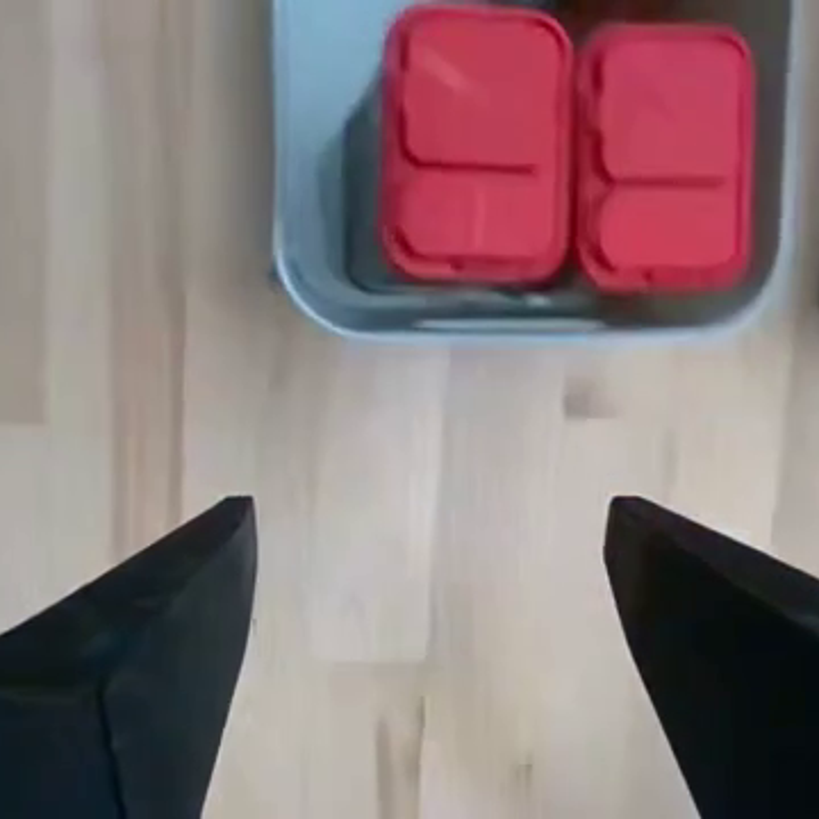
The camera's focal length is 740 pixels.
The grey tray near (319, 83) sits 8 in from the gripper's fingertips.
The red box near (476, 58) sits 5 in from the gripper's fingertips.
